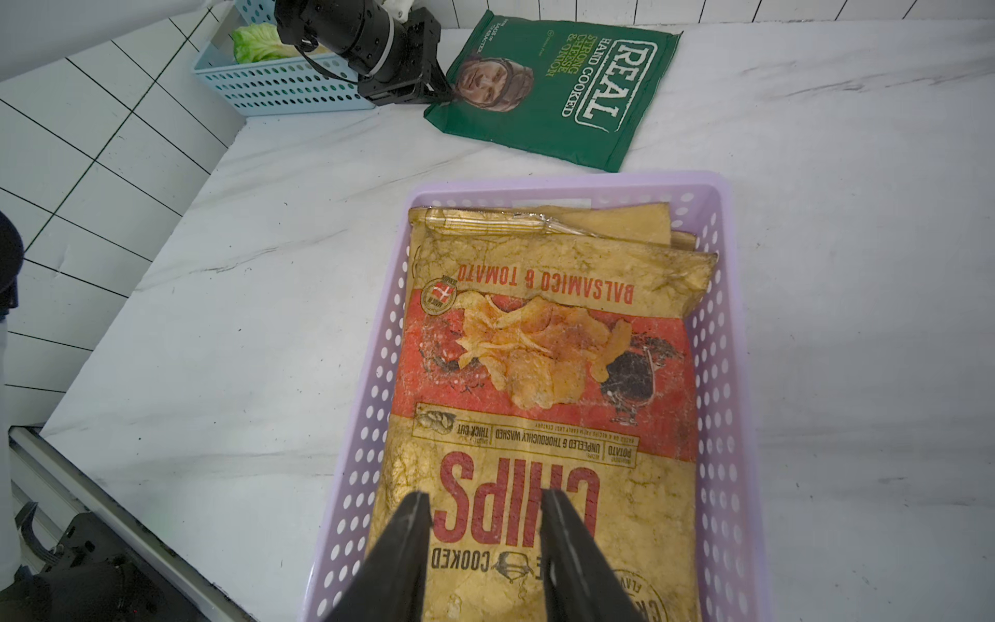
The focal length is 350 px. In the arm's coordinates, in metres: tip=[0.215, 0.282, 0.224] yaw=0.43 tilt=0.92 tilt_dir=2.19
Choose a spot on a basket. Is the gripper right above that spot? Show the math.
Basket: at (730, 555)
Spot straight below the gripper: (542, 496)
Offset right in the image: about 0.106 m
Offset up in the image: about -0.026 m
Image right, in the arm's axes = (cos(yaw), sin(yaw)) = (cos(0.43), sin(0.43)) = (0.909, 0.417)
Image up, in the arm's axes = (-sin(yaw), cos(yaw)) = (-0.417, 0.909)
Move = offset right * image right + offset up * image up = 0.106 * (0.909, 0.417) + (-0.026) * (-0.417, 0.909) = (0.107, 0.021) m
Target = tip + move = (0.215, 0.282) + (0.107, 0.021) = (0.322, 0.303) m
Length of the move = sqrt(0.107^2 + 0.021^2) = 0.109 m
Lined up (within 0.02 m)? 0.109 >= 0.02, so no
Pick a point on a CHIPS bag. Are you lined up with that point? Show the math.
CHIPS bag: at (544, 390)
Spot straight below the gripper: (542, 496)
Offset right in the image: about 0.006 m
Offset up in the image: about 0.063 m
Image right, in the arm's axes = (cos(yaw), sin(yaw)) = (cos(0.43), sin(0.43)) = (0.909, 0.417)
Image up, in the arm's axes = (-sin(yaw), cos(yaw)) = (-0.417, 0.909)
Move = offset right * image right + offset up * image up = 0.006 * (0.909, 0.417) + 0.063 * (-0.417, 0.909) = (-0.021, 0.060) m
Target = tip + move = (0.215, 0.282) + (-0.021, 0.060) = (0.194, 0.342) m
Length of the move = sqrt((-0.021)^2 + 0.060^2) = 0.064 m
Lined up (within 0.02 m)? 0.064 >= 0.02, so no
